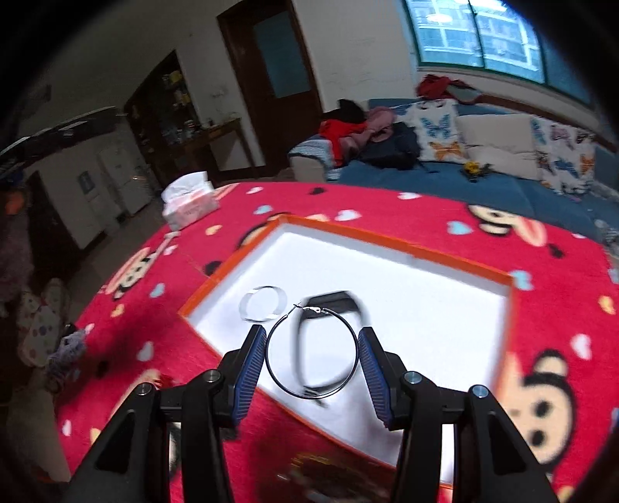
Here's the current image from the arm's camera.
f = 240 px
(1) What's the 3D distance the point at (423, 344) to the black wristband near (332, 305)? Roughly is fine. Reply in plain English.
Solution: Around 0.09 m, point to point.
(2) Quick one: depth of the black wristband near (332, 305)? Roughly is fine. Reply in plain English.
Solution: I'd say 0.23 m.
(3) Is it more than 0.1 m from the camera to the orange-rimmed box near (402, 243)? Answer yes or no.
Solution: yes
